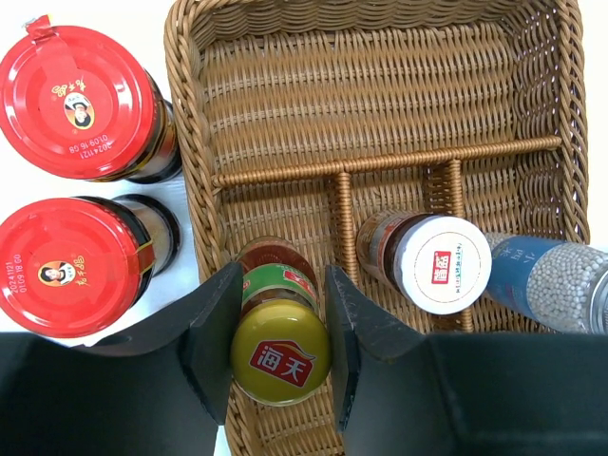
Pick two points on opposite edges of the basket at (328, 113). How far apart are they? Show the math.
Real span ~ 29.3 cm
Opposite edges: (184, 166), (586, 166)
Apparent span = 586 - 184 = 402 px
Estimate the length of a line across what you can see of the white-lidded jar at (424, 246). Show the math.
Real span ~ 5.8 cm
Opposite edges: (418, 306), (428, 213)
Apparent span = sqrt((428 - 418)**2 + (306 - 213)**2) = 94 px
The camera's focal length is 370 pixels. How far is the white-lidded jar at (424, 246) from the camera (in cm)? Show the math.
Depth = focal length * real span / apparent span = 370 * 5.8 / 94 = 22.8 cm
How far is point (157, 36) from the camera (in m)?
0.28
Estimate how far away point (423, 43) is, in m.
0.31
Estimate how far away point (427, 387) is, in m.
0.04
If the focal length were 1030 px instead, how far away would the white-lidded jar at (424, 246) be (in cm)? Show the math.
Depth = focal length * real span / apparent span = 1030 * 5.8 / 94 = 63.6 cm
